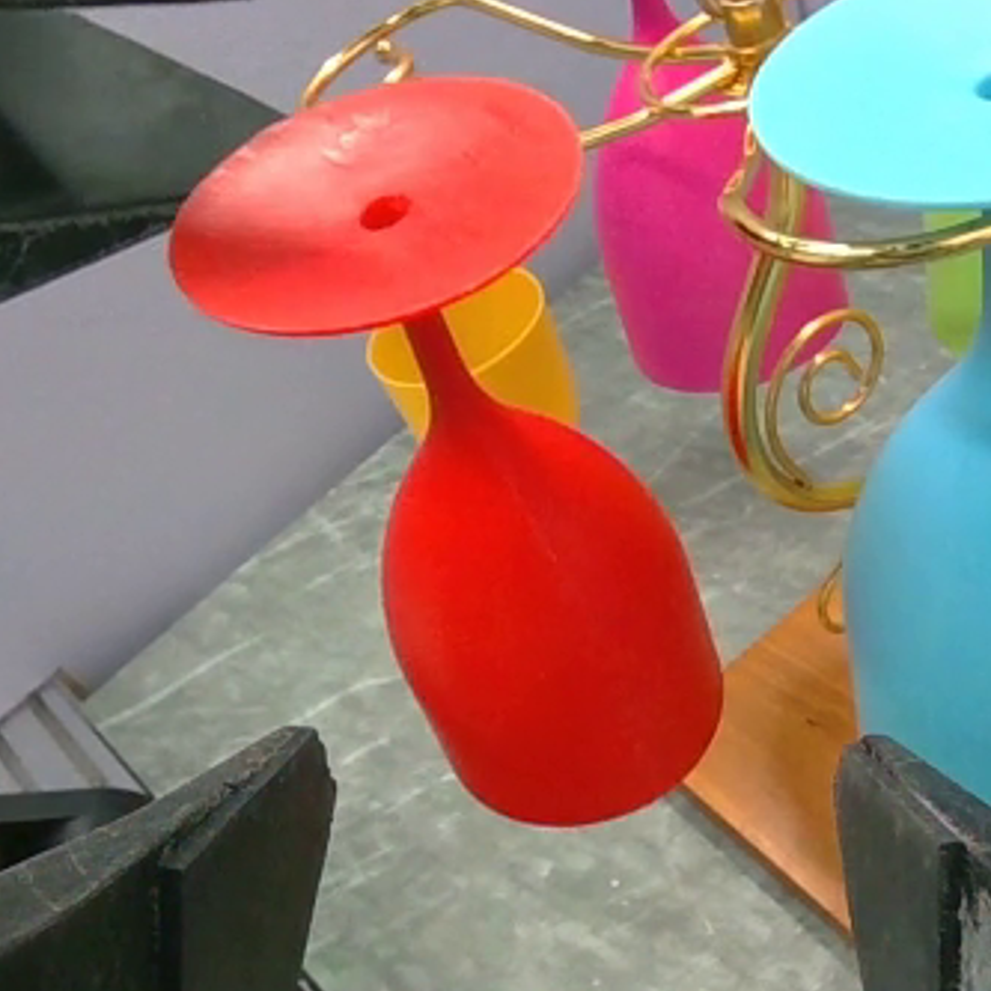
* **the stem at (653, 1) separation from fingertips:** 29 centimetres
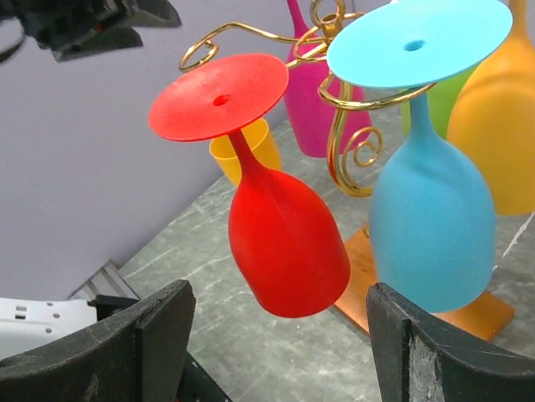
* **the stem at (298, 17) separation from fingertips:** 29 centimetres
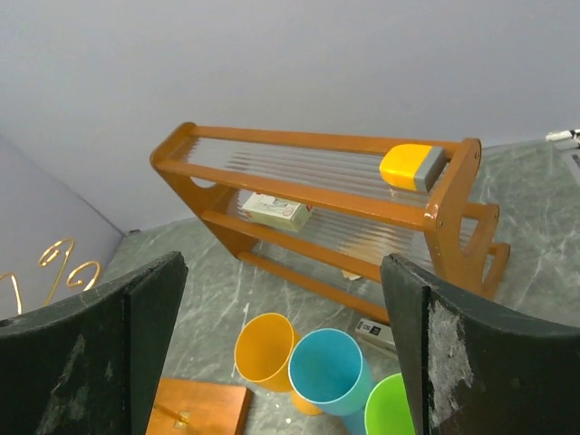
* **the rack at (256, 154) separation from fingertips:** 37 centimetres
